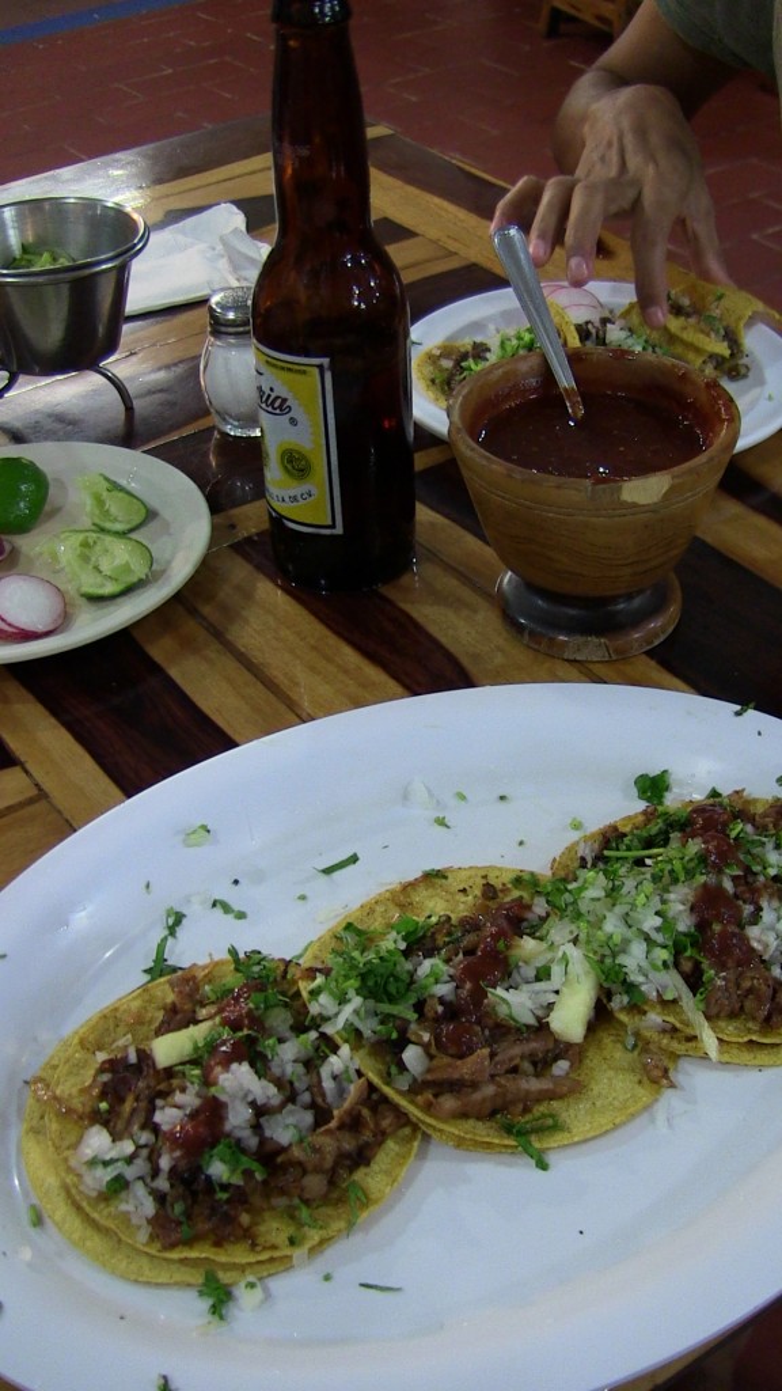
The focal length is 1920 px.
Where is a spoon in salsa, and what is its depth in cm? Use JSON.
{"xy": [538, 311], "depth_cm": 86.2}
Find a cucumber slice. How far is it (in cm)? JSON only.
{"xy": [99, 561], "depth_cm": 88.5}
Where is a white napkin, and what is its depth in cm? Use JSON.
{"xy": [193, 261], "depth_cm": 116.7}
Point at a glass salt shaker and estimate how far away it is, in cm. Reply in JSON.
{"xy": [230, 363], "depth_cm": 97.0}
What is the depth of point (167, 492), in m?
0.931
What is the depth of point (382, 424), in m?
0.850
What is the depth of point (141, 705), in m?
0.848
